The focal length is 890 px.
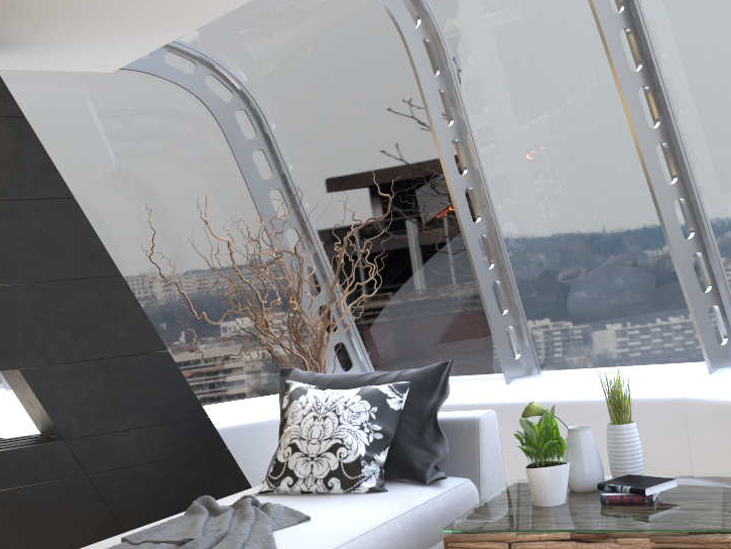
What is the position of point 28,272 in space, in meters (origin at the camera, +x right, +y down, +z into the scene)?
(-1.75, -0.01, 4.62)

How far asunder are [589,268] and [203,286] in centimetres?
254

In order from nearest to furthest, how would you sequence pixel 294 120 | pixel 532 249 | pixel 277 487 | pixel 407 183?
pixel 277 487 → pixel 532 249 → pixel 407 183 → pixel 294 120

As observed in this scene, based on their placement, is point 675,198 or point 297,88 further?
point 297,88

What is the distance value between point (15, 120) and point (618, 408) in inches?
131

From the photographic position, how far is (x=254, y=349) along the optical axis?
6.17 meters

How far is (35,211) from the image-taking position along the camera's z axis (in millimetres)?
4668

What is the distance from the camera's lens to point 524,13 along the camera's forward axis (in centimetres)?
491

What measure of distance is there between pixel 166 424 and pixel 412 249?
6.58 feet

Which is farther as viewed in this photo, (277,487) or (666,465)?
(666,465)

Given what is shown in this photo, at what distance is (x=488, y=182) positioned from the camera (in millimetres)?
5402

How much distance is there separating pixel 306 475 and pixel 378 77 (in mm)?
2738

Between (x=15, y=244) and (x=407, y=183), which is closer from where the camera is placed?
(x=15, y=244)

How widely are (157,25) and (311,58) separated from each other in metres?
1.24

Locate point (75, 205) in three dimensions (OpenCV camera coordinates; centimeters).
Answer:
(-155, -37, 477)

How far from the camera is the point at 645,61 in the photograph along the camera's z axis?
4575mm

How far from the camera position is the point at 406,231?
5.90 metres

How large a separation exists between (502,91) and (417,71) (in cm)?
50

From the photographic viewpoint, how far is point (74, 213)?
187 inches

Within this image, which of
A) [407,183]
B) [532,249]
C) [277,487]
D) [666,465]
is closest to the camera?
[277,487]

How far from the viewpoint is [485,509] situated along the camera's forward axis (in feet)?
11.2

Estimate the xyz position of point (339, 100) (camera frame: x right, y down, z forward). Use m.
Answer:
(-0.17, -1.13, 5.88)

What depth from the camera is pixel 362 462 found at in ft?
12.7
